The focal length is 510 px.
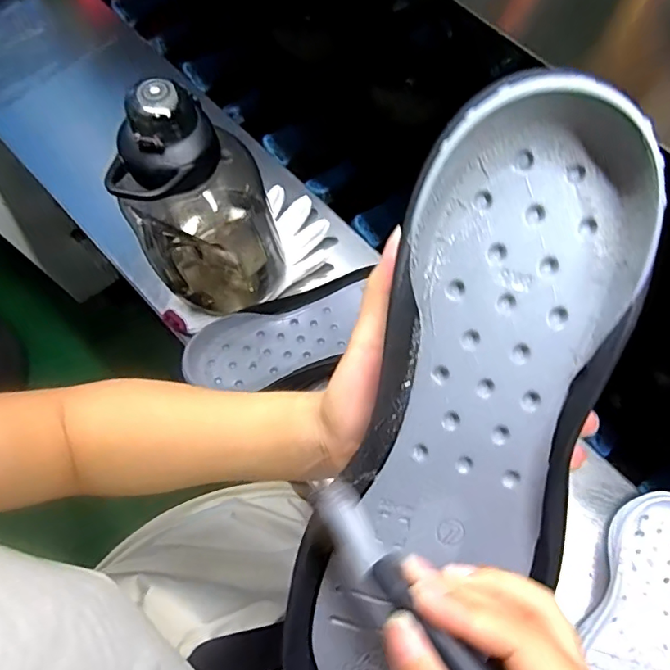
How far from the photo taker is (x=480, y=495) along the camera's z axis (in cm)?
22.6

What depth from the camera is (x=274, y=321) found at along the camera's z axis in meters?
0.56

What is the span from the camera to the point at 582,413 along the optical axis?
20.8 centimetres

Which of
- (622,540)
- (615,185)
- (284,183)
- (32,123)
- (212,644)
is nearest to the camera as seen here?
(615,185)

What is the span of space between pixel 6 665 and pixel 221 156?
39.8 cm

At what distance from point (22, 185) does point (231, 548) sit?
0.87 m

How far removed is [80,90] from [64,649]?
0.78 metres

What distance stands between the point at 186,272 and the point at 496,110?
0.48 metres

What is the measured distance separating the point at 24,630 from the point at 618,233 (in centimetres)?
28.7

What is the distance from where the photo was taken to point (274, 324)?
0.56 m

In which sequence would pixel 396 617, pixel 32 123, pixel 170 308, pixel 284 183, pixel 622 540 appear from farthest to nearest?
pixel 32 123 > pixel 284 183 > pixel 170 308 > pixel 622 540 > pixel 396 617

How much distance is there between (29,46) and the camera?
0.84m

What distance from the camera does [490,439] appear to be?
0.22m

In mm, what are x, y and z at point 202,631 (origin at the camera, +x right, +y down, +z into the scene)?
(-87, 200, 322)

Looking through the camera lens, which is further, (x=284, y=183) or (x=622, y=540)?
(x=284, y=183)

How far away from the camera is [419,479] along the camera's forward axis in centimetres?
23.4

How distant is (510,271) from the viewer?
22.0cm

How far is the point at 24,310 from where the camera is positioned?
4.741 ft

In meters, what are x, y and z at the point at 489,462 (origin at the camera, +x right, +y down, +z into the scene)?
(0.073, 0.060, 0.224)

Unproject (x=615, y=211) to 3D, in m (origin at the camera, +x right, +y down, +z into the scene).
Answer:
(0.117, -0.049, 0.209)

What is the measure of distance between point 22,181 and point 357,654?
3.439ft

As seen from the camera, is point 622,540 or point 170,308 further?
point 170,308

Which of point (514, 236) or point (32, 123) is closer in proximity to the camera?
point (514, 236)
